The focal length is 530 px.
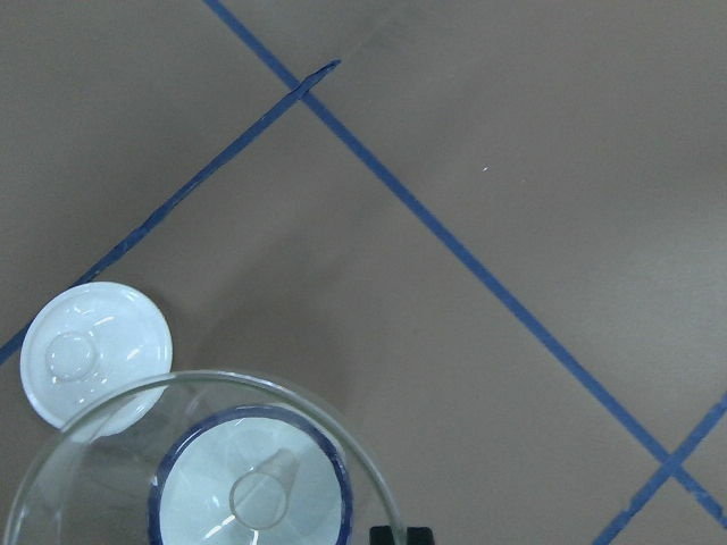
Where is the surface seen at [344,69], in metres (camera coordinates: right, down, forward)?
(-0.015, -0.164, 0.421)

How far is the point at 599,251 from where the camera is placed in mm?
405

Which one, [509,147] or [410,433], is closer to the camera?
[410,433]

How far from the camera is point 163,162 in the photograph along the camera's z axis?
40.8 cm

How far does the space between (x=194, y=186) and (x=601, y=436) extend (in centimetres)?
35.6

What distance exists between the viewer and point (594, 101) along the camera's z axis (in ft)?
1.390

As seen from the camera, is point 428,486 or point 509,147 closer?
point 428,486

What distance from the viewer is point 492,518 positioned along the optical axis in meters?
0.371

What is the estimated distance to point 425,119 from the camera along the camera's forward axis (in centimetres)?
41.7

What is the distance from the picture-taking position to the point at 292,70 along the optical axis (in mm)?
419

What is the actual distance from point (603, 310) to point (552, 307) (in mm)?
39

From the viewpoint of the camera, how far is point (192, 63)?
0.418 metres

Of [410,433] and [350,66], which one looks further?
[350,66]

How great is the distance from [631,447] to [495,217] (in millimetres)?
195

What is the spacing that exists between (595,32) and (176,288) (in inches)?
15.54

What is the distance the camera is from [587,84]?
1.396 feet

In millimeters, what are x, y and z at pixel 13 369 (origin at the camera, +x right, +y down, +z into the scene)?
(-255, 69, 382)

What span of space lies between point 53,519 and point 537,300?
0.327 metres

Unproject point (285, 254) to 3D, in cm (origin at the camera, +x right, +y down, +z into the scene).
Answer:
(-5.9, -1.5, 40.2)

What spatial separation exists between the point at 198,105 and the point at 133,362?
0.203 m

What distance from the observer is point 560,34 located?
43.2 cm
